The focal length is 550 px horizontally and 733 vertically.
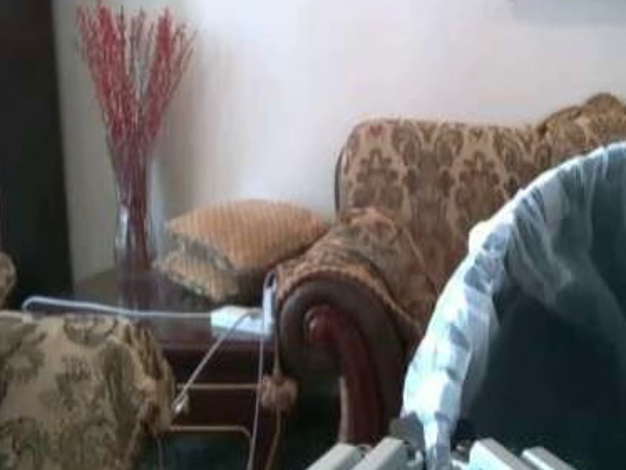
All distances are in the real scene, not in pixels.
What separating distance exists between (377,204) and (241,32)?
31.96 inches

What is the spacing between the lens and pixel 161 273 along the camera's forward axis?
6.683 ft

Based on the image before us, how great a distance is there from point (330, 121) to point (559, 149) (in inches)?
35.88

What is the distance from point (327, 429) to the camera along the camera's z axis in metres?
1.47

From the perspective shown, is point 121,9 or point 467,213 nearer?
point 467,213

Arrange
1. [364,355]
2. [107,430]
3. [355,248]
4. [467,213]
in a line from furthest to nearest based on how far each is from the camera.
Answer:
[467,213] → [355,248] → [364,355] → [107,430]

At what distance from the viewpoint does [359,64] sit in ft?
7.31

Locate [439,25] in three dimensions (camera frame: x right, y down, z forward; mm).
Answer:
(514, -639, 2174)

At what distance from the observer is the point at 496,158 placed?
6.224ft

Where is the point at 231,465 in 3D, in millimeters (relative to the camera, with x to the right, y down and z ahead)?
(-235, 516, 1668)

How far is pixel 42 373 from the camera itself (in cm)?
94.0

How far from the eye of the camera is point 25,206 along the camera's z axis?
7.107 ft

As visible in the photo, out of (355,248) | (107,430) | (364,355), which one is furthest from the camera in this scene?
(355,248)

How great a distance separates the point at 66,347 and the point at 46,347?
0.03m

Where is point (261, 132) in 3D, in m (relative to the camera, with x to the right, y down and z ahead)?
(-0.199, -0.313, 2.299)

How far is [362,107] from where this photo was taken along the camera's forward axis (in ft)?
7.35

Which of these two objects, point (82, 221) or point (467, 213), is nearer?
point (467, 213)

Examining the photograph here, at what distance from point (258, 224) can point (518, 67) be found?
1160 mm

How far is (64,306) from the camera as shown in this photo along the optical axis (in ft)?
5.92

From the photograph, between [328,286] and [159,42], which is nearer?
[328,286]

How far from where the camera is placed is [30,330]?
39.10 inches

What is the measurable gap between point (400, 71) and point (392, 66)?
3.7 centimetres

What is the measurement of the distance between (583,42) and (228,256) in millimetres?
1545
